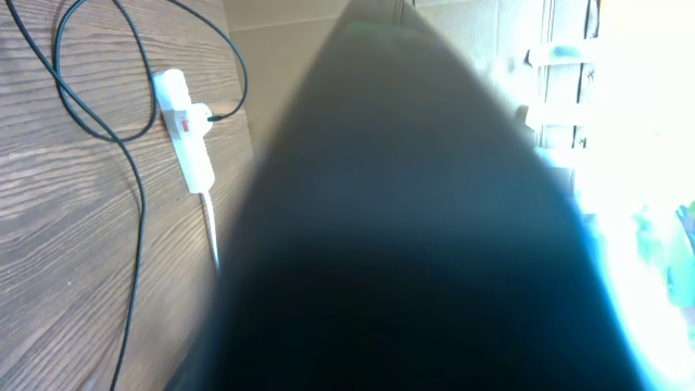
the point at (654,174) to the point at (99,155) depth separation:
0.48 metres
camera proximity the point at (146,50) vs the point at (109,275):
the point at (109,275)
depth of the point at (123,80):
0.48 metres
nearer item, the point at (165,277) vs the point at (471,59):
the point at (165,277)
